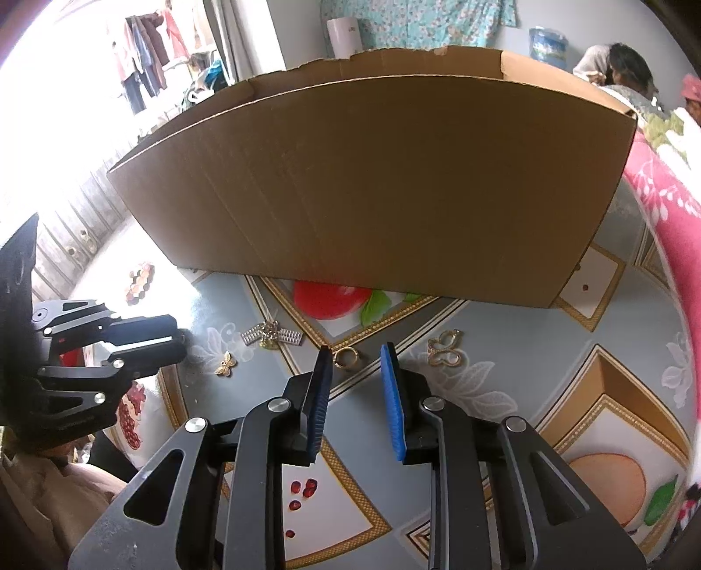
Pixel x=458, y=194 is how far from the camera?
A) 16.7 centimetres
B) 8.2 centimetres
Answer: B
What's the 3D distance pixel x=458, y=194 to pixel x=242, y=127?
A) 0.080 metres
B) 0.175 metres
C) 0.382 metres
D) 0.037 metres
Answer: A
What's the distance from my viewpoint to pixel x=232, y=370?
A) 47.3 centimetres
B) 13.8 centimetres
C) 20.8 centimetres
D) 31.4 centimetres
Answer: B
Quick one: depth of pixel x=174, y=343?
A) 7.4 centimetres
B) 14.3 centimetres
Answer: B
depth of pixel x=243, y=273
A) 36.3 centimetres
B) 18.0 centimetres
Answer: B
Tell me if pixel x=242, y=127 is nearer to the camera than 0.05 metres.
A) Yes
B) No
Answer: B
